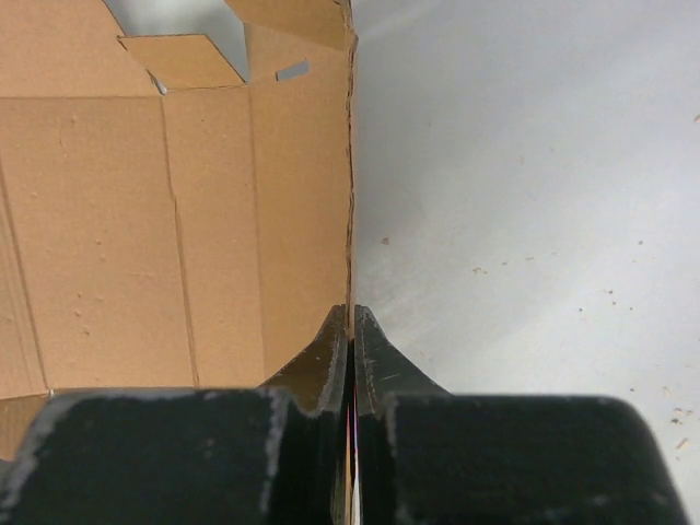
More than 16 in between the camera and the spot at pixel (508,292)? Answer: No
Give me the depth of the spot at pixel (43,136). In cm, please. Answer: Looks like 23.7 cm.
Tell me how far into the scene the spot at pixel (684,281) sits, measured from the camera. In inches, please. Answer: Close to 10.4 in.
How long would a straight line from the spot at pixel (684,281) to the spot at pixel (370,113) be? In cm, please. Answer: Looks like 22.1 cm.
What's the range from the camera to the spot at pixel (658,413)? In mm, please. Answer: 289 mm from the camera.
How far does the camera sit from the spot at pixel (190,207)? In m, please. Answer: It's 0.249 m away.
